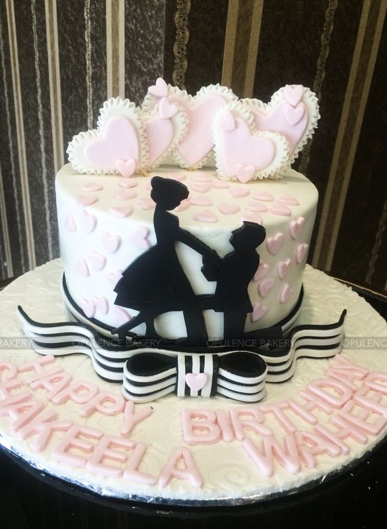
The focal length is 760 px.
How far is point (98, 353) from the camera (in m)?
0.61
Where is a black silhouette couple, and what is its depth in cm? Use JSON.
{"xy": [172, 282], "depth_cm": 58.7}
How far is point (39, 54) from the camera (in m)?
0.89
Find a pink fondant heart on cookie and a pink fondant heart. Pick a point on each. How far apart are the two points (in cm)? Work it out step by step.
Pink fondant heart on cookie: at (115, 146), depth ≈ 64.9 cm
Pink fondant heart: at (198, 127), depth ≈ 68.0 cm
Offset across the image ≈ 7.5 cm
Depth offset = 68.0 − 64.9 = 3.1 cm
Total distance = √(offset across the image² + depth offset²) = √(7.5² + 3.1²) = 8.1 cm
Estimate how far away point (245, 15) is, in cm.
78.2
